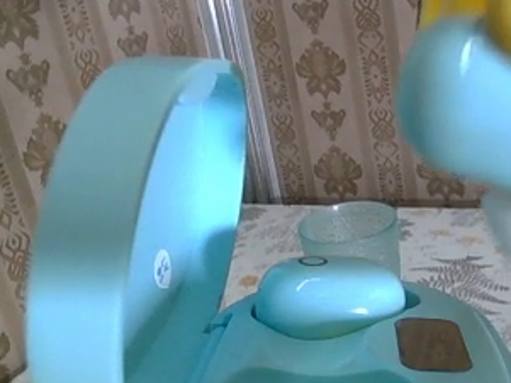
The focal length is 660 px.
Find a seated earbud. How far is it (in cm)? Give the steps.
Position in the image: (325, 295)
Edges: (253, 298), (406, 298)
Apparent span = 406 − 253 = 153 px
Physical span ≈ 2.1 cm
Depth = focal length × physical span ÷ apparent span = 660 × 2.1 ÷ 153 = 9.1 cm
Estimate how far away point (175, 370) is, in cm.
7.3
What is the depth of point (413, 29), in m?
0.75
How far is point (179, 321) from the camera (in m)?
0.08
